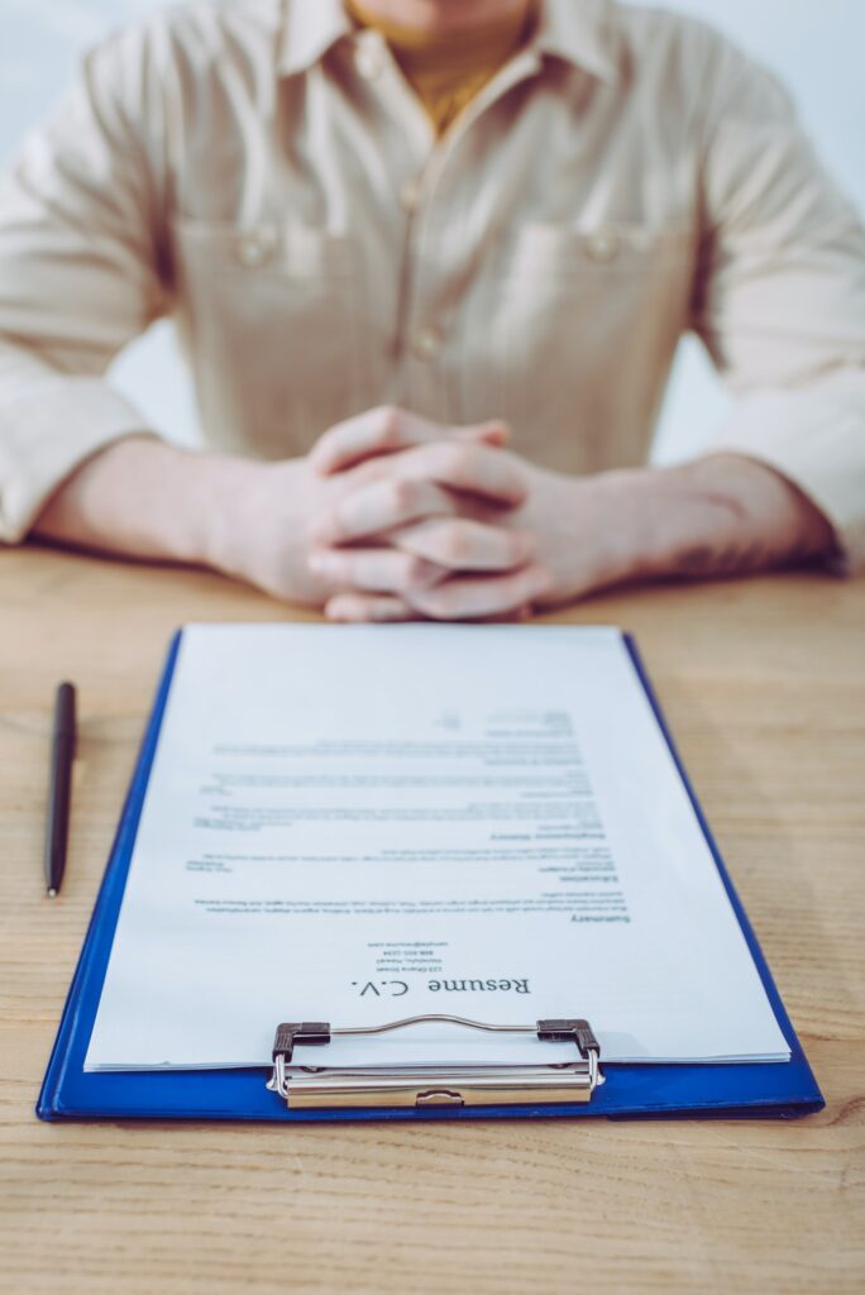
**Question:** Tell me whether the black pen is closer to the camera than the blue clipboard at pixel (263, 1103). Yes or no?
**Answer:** no

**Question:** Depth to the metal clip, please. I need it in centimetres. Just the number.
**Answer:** 41.7

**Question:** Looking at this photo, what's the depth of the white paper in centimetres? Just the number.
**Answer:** 50.1

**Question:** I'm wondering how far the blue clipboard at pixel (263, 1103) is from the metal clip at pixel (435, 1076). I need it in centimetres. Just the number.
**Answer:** 5.2

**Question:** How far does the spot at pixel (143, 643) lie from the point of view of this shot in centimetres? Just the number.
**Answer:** 65.1

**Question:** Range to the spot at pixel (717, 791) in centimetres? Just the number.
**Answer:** 55.4

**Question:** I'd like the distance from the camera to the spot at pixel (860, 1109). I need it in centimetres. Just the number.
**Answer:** 42.6

